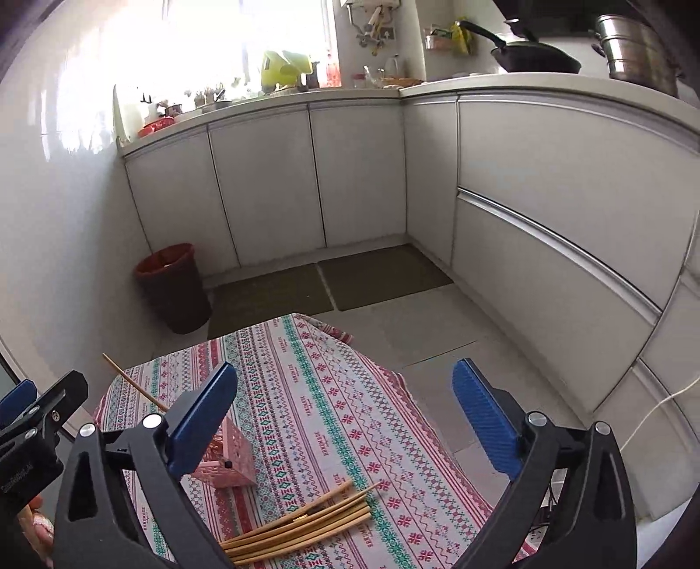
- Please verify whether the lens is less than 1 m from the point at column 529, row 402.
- yes
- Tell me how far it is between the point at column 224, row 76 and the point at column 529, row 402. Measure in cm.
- 204.2 cm
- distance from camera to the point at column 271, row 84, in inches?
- 42.7 in
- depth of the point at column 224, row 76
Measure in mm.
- 1089 mm
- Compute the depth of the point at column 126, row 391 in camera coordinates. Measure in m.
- 0.395 m
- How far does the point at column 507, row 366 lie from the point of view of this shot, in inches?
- 26.7 in
